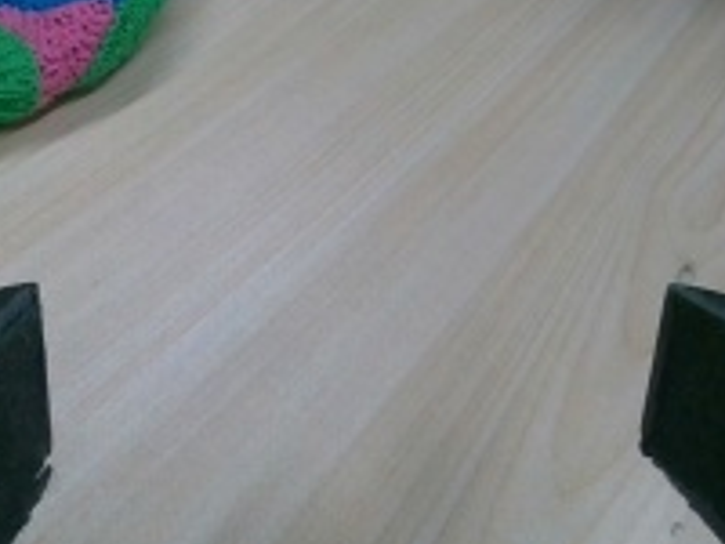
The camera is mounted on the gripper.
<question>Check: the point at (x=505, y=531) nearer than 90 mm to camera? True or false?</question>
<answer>false</answer>
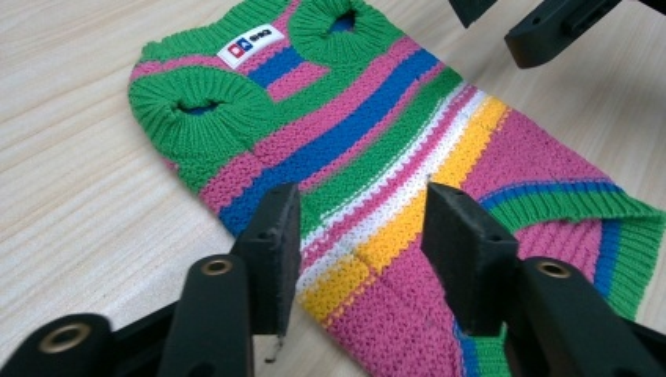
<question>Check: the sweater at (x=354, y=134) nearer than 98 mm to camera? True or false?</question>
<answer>false</answer>
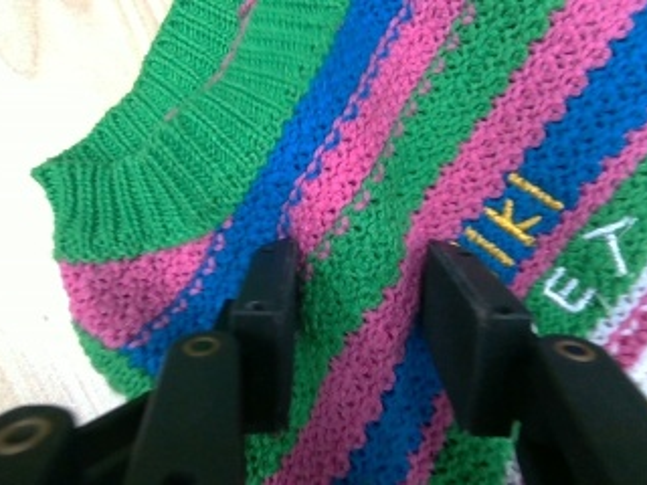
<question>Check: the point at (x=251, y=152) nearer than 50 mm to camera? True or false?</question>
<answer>false</answer>
